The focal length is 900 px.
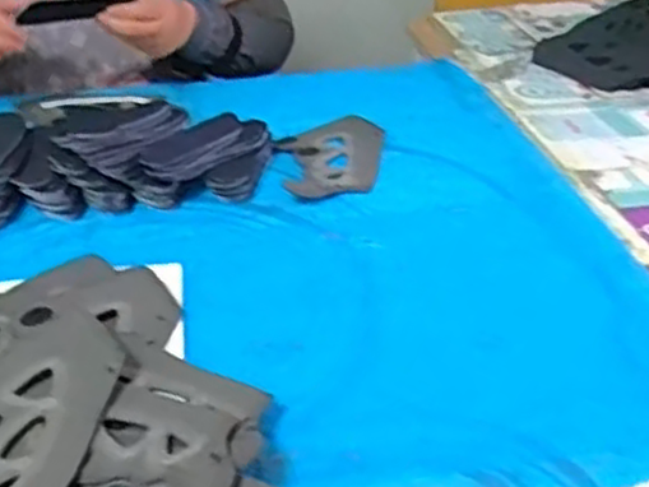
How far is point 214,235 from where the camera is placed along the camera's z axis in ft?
2.794

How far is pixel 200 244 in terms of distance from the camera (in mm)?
835

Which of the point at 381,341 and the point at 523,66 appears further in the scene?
the point at 523,66

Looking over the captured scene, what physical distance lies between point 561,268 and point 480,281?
0.237ft

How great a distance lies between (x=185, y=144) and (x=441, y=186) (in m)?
0.267

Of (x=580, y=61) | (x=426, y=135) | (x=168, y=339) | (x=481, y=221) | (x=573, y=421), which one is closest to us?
(x=573, y=421)

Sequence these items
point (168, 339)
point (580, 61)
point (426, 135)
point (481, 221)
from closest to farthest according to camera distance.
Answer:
1. point (168, 339)
2. point (481, 221)
3. point (426, 135)
4. point (580, 61)

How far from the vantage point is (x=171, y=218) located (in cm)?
87.8

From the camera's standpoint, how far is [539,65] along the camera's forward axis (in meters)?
1.251

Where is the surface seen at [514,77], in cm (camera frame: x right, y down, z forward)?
(25.7, -22.5, 121.8)

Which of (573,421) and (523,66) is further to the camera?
(523,66)

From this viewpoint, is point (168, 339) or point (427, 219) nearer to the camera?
point (168, 339)

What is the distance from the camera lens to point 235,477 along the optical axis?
1.642 ft

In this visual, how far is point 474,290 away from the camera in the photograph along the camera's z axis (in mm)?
741

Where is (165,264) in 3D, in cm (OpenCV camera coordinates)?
(-14.0, 1.9, 79.0)

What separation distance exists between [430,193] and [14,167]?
41.3cm

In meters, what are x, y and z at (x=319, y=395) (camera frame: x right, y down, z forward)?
(-0.004, 0.109, 0.644)

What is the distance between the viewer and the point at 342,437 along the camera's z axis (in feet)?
1.992

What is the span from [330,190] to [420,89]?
0.992 feet

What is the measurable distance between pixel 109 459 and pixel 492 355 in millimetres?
291

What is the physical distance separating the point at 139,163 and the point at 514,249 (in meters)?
0.375

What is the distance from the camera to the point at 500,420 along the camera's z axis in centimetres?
61.5

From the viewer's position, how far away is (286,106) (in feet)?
3.639
